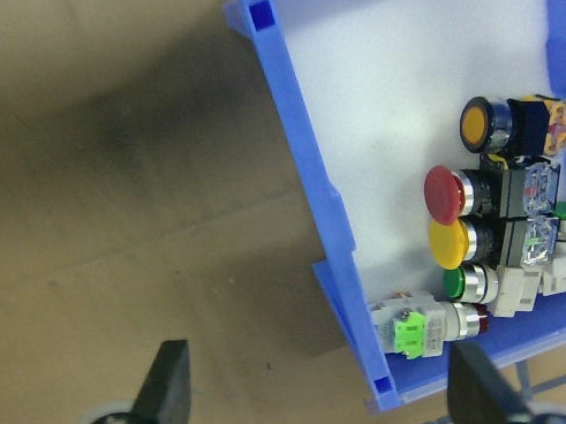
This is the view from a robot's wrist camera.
Depth ordering question: the spot at <519, 235> in front of the spot at <216, 332> relative to the camera?
Options: Yes | No
Answer:
Yes
Which is closer to where the photo was taken from, the spot at <534, 293> or the spot at <300, 342>?
Options: the spot at <534, 293> | the spot at <300, 342>
Answer:
the spot at <534, 293>
Estimate the camera's range to the spot at <5, 407>.
Options: 0.601 m | 0.910 m | 1.376 m | 0.398 m
Answer:
0.398 m
Range to the spot at <385, 183>?
Options: 0.376 m | 0.160 m | 0.245 m
Answer:
0.376 m
Need depth of the spot at <368, 43> from the camera.
Options: 1.010 m | 0.587 m | 0.341 m
Answer:
0.341 m
how far apart the spot at <534, 293> and the spot at <300, 342>
Options: 0.249 m | 0.116 m | 0.170 m
Answer:
0.170 m
Tell me the distance between the spot at <385, 183> and the spot at <216, 332>.
Options: 0.167 m | 0.087 m
Answer:
0.167 m
